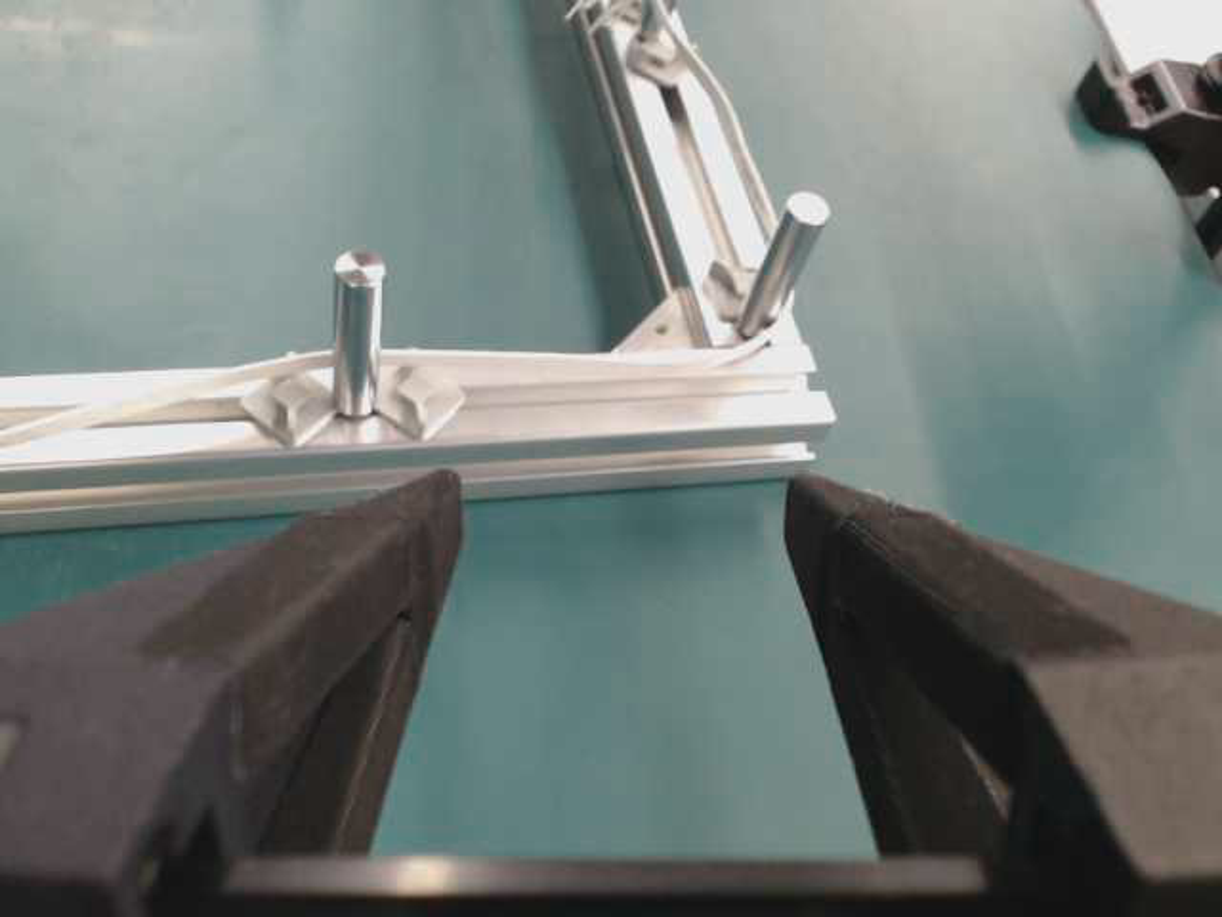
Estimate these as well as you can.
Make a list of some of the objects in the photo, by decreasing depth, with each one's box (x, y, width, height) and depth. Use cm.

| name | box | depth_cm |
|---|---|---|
| black metal clamp | [1077, 53, 145, 205] | 52.3 |
| silver aluminum rail frame | [0, 4, 834, 527] | 41.8 |
| metal cylindrical peg | [737, 193, 94, 145] | 34.1 |
| metal cylindrical peg | [332, 250, 54, 168] | 29.5 |

